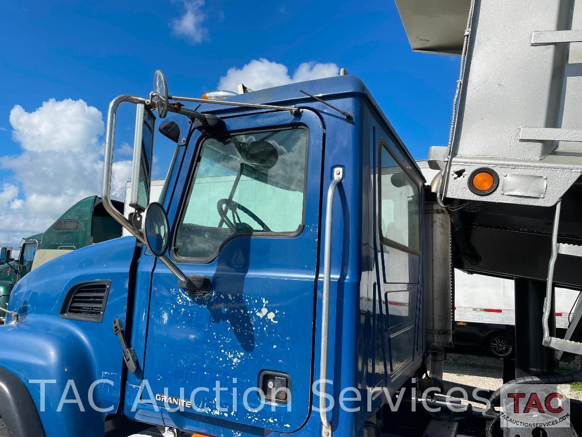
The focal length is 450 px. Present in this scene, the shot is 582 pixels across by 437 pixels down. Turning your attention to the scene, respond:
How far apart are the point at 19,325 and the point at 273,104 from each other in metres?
1.97

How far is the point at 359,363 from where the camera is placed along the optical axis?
1.82 metres

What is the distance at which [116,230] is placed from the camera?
468 inches

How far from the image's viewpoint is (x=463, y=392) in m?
3.05

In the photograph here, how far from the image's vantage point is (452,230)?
3.15m

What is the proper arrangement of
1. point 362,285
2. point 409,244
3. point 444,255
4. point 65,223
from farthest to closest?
point 65,223 → point 444,255 → point 409,244 → point 362,285

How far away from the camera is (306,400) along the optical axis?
181 cm

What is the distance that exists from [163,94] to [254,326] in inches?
42.3

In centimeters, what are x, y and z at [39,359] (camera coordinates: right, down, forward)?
(-129, 72, 229)

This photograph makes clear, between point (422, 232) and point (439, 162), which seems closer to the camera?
point (439, 162)

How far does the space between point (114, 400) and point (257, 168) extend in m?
1.37

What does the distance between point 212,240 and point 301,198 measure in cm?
51

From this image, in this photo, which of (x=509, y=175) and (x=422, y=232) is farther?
(x=422, y=232)

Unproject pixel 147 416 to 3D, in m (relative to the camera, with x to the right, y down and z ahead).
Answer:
(-0.70, 0.96, 2.17)

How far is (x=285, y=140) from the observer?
6.98 ft

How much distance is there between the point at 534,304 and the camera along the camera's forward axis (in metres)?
2.61

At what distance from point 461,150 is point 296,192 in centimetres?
73

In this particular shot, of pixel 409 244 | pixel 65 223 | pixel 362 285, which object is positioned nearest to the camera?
pixel 362 285

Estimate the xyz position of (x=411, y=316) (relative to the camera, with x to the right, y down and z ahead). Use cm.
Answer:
(79, 64, 294)

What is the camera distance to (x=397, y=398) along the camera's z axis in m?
2.70

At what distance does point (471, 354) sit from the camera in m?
9.53

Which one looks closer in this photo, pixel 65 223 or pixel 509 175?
pixel 509 175

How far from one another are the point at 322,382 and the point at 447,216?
230 cm
